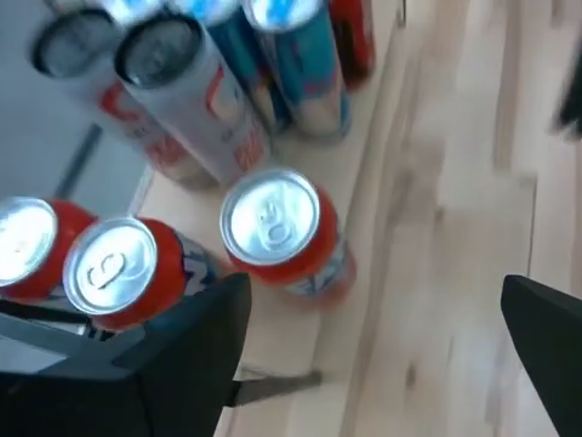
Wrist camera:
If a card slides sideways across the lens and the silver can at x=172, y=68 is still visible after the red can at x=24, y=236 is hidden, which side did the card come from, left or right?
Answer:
left
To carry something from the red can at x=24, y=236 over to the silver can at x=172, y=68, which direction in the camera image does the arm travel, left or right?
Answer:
right
